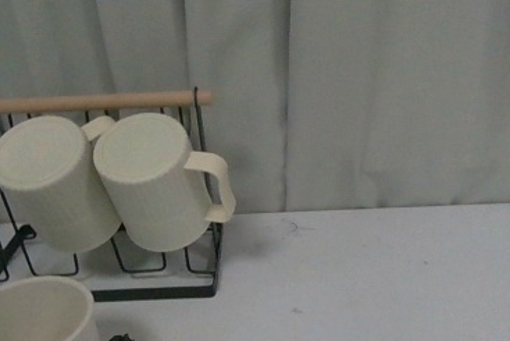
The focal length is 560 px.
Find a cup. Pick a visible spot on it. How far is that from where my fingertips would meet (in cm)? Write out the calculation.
Where the fingertips would meet: at (334, 338), depth ≈ 10.0 cm
Cup: at (42, 159), depth ≈ 42.2 cm
Ahead = object depth − fingertip depth = 42.2 − 10.0 = 32.2 cm
Right of the fingertips ≈ -19.8 cm
Down from the fingertips ≈ -6.4 cm
Distance = √(ahead² + right² + down²) = √(32.2² + (-19.8)² + (-6.4)²) = 38.3 cm
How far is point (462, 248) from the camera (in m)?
0.577
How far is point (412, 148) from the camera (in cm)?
59.2
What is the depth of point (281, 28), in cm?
51.9
